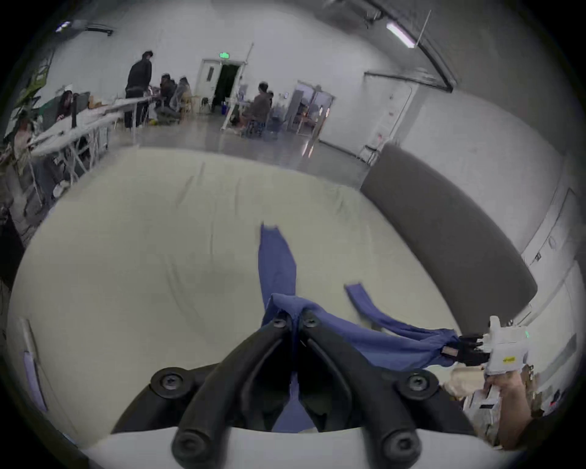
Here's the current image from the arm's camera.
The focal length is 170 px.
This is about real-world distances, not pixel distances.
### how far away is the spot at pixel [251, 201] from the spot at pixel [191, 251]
About 14.3 inches.

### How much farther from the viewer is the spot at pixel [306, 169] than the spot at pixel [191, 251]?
About 104.7 inches.

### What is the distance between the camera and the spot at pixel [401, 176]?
About 41.9 inches.

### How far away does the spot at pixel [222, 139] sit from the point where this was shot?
About 114.2 inches.

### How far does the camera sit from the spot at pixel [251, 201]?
About 28.8 inches.

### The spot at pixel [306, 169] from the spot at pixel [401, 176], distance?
About 88.7 inches.

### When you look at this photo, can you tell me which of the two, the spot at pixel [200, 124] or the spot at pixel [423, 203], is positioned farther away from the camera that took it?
The spot at pixel [200, 124].

